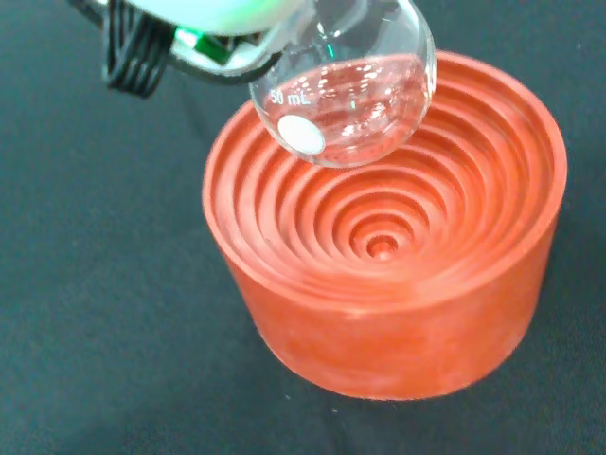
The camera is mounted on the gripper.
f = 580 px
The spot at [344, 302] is 4.8 centimetres above the table.
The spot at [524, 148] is 4.7 centimetres above the table.
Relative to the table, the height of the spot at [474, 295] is 4.7 centimetres.
